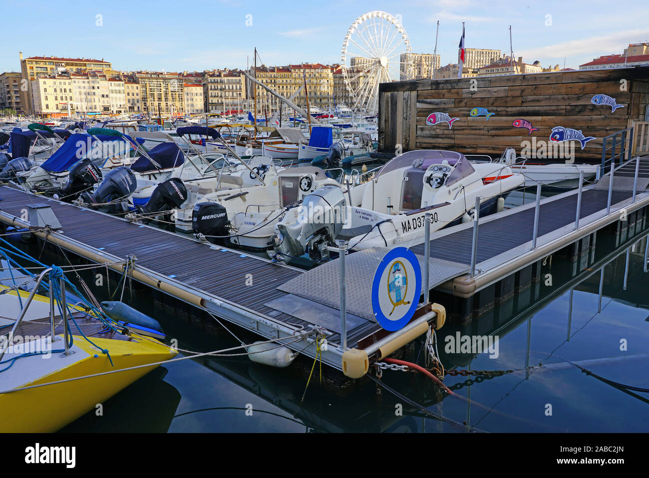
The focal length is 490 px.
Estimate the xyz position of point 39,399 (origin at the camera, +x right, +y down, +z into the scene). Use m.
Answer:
(-2.32, 1.30, 4.02)

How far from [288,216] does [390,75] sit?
29772 millimetres

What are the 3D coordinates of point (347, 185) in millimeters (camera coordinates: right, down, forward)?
(463, -1089, 10086)

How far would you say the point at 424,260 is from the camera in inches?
256

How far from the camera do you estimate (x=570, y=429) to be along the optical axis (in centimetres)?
453

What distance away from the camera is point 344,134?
34.4 metres

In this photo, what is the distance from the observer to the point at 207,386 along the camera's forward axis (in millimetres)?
5516

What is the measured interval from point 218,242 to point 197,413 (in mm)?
5591

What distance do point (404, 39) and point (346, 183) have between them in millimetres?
28449

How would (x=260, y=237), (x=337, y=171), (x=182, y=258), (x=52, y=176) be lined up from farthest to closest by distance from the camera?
(x=337, y=171), (x=52, y=176), (x=260, y=237), (x=182, y=258)

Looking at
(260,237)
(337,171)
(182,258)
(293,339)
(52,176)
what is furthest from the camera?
(337,171)

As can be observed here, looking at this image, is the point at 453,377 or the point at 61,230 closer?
the point at 453,377

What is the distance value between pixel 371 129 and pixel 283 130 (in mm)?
9374

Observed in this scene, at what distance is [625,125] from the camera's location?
15812 mm

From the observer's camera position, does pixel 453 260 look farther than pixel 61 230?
No

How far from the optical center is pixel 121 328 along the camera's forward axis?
5.35 metres

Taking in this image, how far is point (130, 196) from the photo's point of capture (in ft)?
43.0

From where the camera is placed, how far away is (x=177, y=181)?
1179 centimetres

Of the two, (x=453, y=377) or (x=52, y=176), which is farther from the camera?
(x=52, y=176)

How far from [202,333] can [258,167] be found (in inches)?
304

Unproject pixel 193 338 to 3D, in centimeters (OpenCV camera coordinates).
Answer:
(-175, 134, 663)

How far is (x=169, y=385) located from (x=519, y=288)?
18.2 ft
